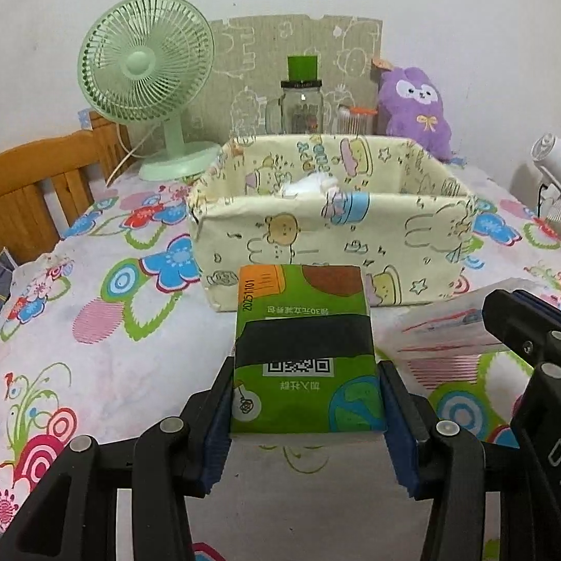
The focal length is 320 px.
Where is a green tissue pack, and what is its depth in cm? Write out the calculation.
Pixel: (304, 356)
Endpoints: (235, 355), (373, 343)
Size in the image = √((373 - 235)² + (355 - 343)²) = 139 px
True size ≈ 4.9 cm
Depth = focal length · true size / size in the image = 320 · 4.9 / 139 = 11.3 cm
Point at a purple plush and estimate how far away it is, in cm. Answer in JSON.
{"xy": [417, 107], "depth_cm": 51.2}
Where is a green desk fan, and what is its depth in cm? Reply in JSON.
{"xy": [148, 76], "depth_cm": 33.8}
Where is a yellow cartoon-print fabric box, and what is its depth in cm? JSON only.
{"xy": [335, 237], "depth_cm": 20.2}
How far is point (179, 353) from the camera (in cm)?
21.8
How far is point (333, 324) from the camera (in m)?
0.116
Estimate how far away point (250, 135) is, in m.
0.632
